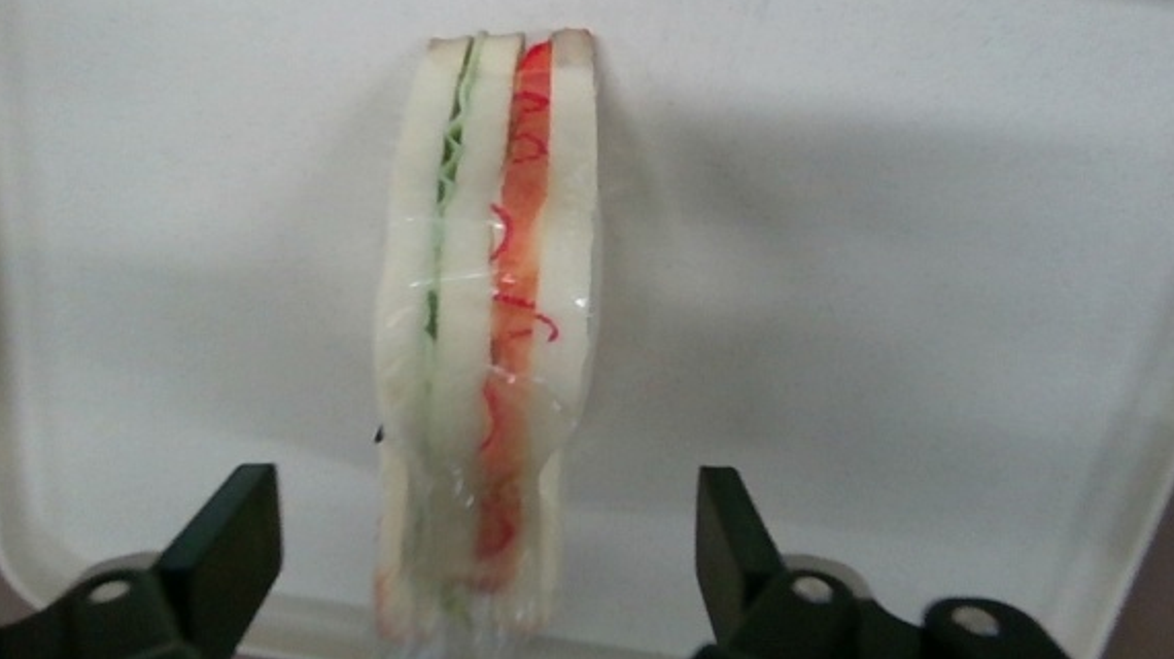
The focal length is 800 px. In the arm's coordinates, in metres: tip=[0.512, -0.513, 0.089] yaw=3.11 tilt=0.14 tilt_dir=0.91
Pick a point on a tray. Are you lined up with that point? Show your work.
Tray: pixel (903, 165)
Going straight down, the gripper lands at: (494, 484)
Offset right in the image ≈ 0.104 m
Offset up in the image ≈ 0.049 m
Image right, in the arm's axes = (cos(yaw), sin(yaw)) = (cos(3.11), sin(3.11)) = (-1.000, 0.032)
Image up, in the arm's axes = (-sin(yaw), cos(yaw)) = (-0.032, -1.000)
Move = offset right × image right + offset up × image up = 0.104 × (-1.000, 0.032) + 0.049 × (-0.032, -1.000) = (-0.106, -0.046) m
Goal = tip + move = (0.512, -0.513) + (-0.106, -0.046) = (0.406, -0.559) m
Distance to move = √((-0.106)² + (-0.046)²) = 0.116 m
Lined up (within 0.02 m)? 0.116 ≥ 0.02, so no
